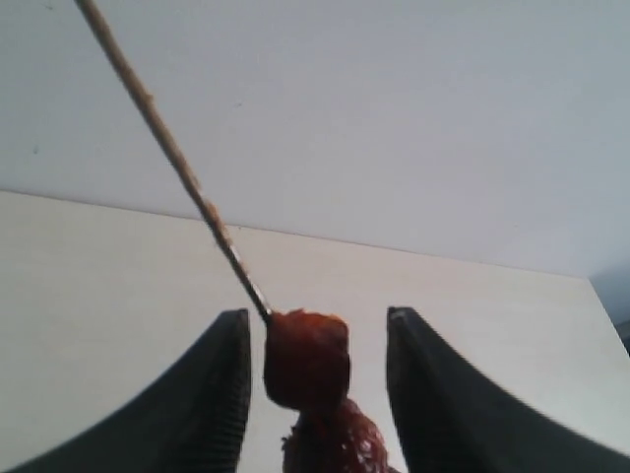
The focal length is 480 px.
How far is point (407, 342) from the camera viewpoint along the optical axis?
9.8 centimetres

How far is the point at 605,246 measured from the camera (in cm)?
65.9

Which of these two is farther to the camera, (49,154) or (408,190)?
(408,190)

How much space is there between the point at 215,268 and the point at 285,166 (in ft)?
0.32

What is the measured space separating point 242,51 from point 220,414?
0.673 feet

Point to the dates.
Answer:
(307,360)

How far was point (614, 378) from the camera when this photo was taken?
2.169 ft

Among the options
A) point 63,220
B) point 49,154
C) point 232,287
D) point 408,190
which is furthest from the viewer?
point 408,190

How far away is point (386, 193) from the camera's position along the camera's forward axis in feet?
1.35

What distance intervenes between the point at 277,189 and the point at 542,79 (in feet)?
0.65

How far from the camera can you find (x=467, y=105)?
0.33 meters

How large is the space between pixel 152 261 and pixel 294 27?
0.631 feet

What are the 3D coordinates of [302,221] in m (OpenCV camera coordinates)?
(-0.009, 0.006, 0.423)

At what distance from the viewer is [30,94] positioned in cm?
24.9

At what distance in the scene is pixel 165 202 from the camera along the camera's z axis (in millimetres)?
357

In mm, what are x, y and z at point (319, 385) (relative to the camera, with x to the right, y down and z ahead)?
(1, 38, 107)

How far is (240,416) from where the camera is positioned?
0.10 metres

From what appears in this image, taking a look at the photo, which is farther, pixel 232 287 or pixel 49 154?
pixel 232 287
